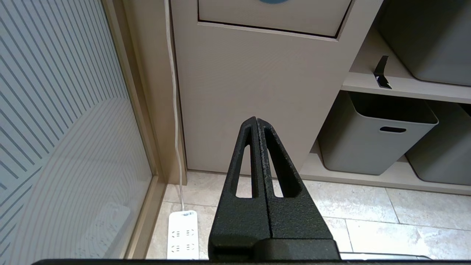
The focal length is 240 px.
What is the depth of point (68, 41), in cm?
30.9
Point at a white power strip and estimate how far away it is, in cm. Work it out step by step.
Position in the image: (182, 245)
Opposite edges: (168, 235), (198, 235)
Size in pixels = 198 − 168 = 30 px
Actual size ≈ 9.0 cm
Distance = focal length × actual size ÷ size in pixels = 240 × 9.0 ÷ 30 = 72.0 cm
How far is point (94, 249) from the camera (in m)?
0.445
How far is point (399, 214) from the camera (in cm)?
85.9
